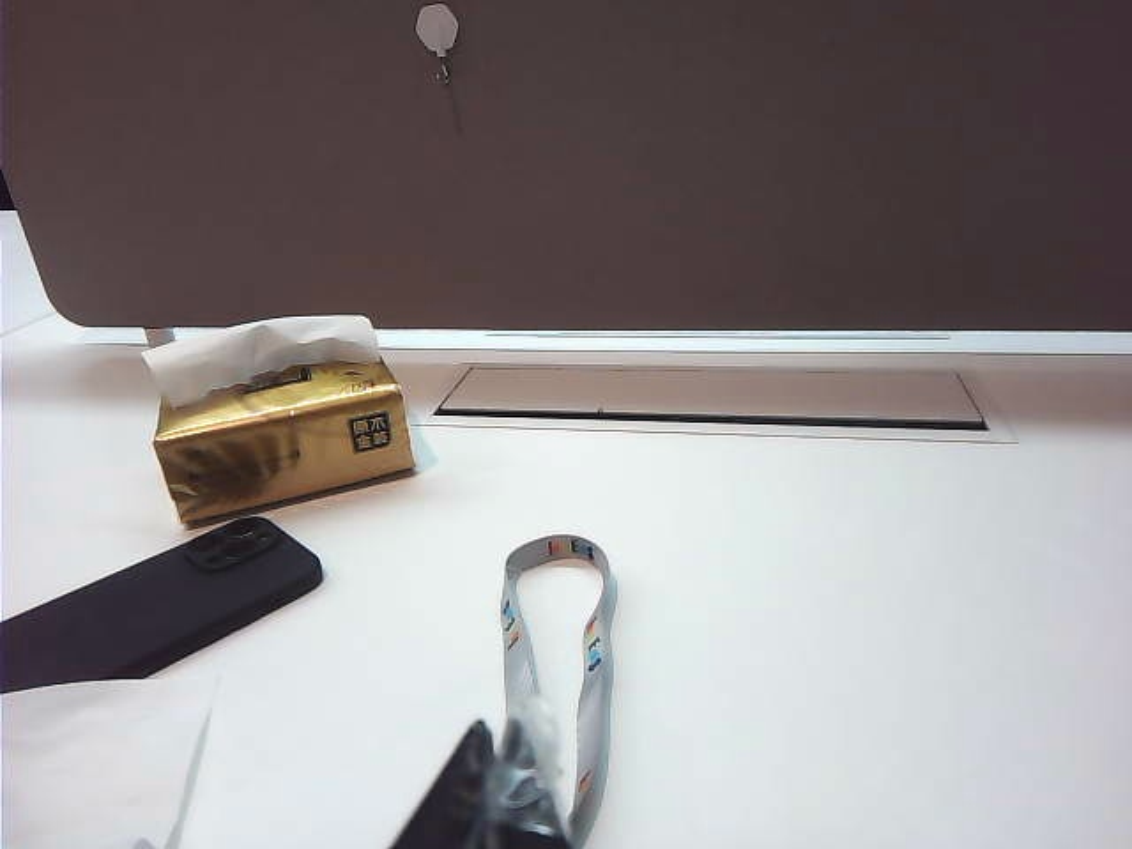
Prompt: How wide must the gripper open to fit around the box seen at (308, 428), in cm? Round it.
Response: 7 centimetres

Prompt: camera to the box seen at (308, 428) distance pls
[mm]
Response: 465 millimetres

